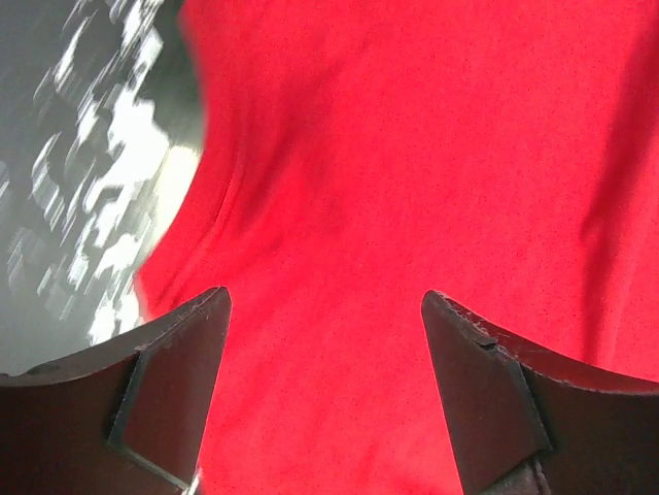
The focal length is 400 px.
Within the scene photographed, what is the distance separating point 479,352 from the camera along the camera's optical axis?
0.095 metres

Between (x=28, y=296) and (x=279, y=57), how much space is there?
0.190 m

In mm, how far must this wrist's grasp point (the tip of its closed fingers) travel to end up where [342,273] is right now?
93

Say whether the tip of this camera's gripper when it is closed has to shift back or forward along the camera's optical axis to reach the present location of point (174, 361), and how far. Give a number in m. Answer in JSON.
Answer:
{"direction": "back", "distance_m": 0.050}

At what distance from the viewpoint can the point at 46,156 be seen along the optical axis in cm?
20.2

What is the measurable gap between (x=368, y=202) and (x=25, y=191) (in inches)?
7.15

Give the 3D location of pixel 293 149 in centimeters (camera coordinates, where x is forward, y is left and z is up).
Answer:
(21.8, 2.0, 5.5)

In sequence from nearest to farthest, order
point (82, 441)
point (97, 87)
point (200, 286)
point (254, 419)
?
point (82, 441), point (97, 87), point (200, 286), point (254, 419)

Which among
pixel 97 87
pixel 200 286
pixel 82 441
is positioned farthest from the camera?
pixel 200 286

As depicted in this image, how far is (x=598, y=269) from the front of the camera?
0.268 meters

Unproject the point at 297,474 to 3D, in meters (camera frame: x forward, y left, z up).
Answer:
(0.282, 0.024, -0.158)

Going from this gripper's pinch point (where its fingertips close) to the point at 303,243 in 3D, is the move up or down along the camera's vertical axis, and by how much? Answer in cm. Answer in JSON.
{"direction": "up", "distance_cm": 2.4}

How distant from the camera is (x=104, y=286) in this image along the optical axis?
0.226 m

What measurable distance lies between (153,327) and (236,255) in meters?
0.130

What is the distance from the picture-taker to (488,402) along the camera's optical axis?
9.0 centimetres

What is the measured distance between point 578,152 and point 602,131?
19mm

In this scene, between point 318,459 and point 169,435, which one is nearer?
point 169,435

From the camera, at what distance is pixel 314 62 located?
0.673 feet

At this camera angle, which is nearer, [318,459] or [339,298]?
[339,298]

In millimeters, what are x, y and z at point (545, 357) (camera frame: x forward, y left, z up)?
(86, -46, -23)

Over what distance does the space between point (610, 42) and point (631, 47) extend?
0.56 inches

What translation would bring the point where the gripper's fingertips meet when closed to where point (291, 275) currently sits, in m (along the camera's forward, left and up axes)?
(0.089, 0.021, 0.005)

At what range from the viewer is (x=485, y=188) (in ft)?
0.783

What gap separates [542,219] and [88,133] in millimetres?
264

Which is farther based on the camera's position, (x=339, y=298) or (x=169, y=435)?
(x=339, y=298)

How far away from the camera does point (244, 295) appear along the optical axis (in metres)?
0.237

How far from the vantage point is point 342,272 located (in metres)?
0.241
